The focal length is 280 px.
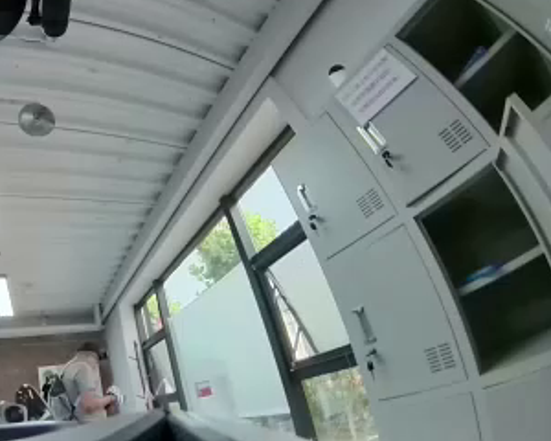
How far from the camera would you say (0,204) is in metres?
1.63

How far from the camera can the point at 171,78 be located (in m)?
1.74

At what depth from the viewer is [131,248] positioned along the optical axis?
3.08 meters

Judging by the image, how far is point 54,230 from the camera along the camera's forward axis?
2.21 metres

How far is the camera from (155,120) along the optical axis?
1934 millimetres

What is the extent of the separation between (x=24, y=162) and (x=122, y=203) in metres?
1.01

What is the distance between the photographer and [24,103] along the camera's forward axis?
1263 mm

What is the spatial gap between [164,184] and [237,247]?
3.107ft

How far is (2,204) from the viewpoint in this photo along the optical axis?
164.2 centimetres

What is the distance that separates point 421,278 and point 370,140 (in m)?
0.41

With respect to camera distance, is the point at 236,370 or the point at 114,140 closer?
the point at 114,140

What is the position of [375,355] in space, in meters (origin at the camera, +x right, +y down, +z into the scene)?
(0.318, 0.382, 0.794)

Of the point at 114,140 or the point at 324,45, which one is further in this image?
the point at 114,140

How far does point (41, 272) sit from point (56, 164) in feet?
6.12

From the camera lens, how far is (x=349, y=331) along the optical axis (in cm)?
86.3

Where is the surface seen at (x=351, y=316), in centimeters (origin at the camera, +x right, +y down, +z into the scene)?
(24.9, 28.9, 86.5)

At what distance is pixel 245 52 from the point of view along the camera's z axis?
1841 millimetres

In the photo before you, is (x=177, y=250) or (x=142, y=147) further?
(x=177, y=250)

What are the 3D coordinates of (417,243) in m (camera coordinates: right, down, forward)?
(0.385, 0.050, 0.768)

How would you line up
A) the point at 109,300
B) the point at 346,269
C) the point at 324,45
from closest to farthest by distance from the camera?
the point at 346,269, the point at 324,45, the point at 109,300

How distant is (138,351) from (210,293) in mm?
2054

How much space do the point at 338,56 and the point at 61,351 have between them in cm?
513.8

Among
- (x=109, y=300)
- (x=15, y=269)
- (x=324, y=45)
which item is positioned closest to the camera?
(x=324, y=45)
